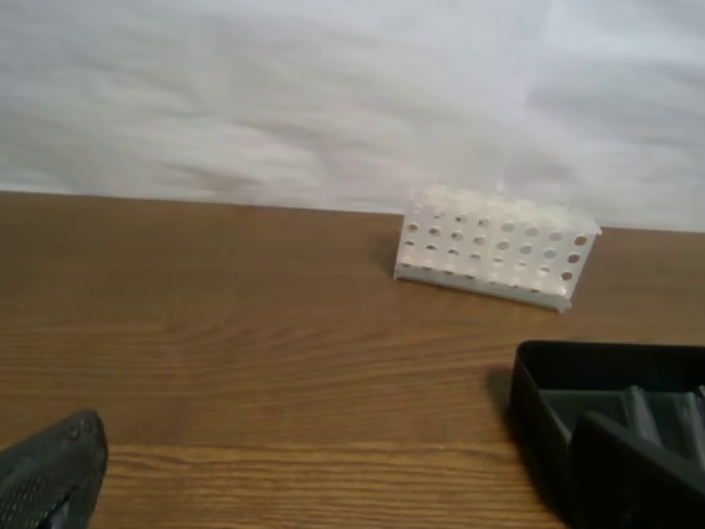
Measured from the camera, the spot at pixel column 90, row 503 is 9.1 centimetres away.
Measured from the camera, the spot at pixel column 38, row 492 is 7.6 centimetres away.
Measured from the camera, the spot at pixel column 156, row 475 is 27.6 centimetres away.
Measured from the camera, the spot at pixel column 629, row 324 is 47.8 centimetres away.
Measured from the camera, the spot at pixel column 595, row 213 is 69.2 centimetres away.
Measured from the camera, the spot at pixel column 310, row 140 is 59.4 centimetres away.
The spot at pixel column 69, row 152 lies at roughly 57.2 centimetres from the camera.
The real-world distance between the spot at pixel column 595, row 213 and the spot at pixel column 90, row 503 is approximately 73.1 centimetres.
